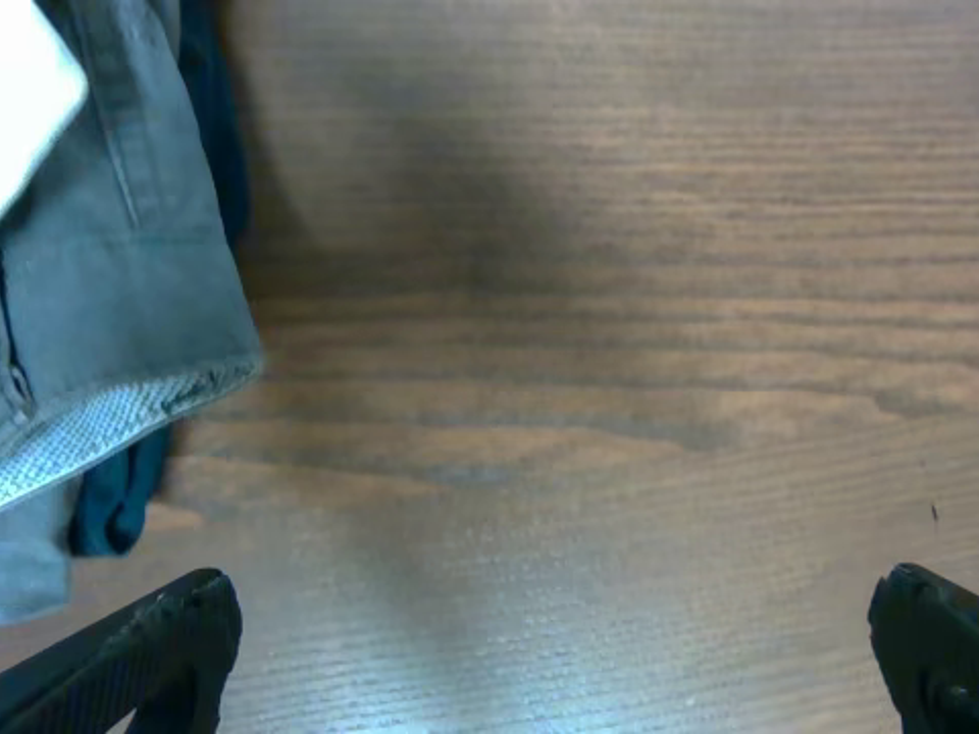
is the cloth at (119, 486) more right than the gripper fingers
(Y/N)
N
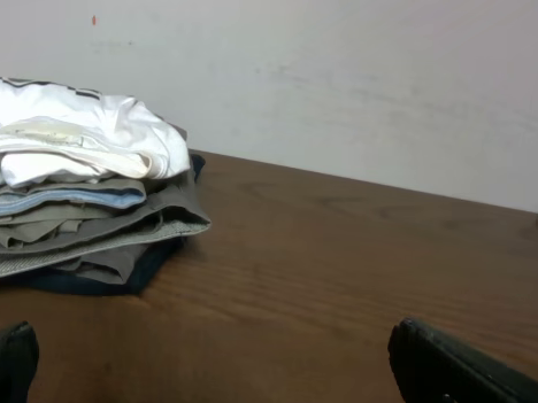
is the cloth at (20, 133) more right than the gripper fingers
(Y/N)
N
